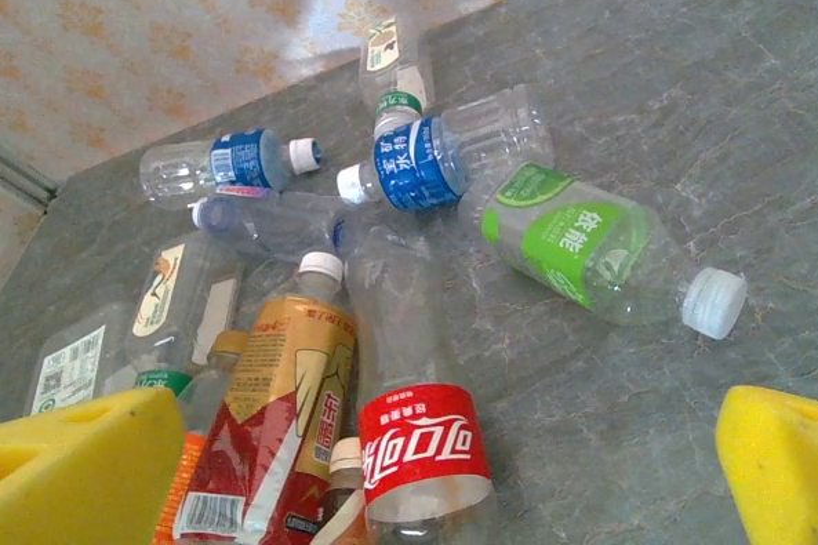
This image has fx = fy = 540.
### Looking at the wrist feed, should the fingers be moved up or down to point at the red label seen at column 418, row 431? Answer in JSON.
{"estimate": "down"}

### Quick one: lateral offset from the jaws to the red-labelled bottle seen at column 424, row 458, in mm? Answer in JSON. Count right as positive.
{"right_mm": -11}

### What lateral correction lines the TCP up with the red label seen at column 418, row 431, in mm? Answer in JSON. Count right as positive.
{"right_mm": -14}

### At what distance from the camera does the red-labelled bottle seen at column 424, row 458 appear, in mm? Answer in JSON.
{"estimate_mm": 243}

